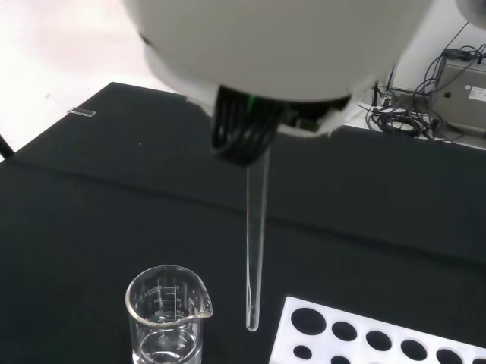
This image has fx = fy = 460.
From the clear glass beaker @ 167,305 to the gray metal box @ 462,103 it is 277.4 cm.
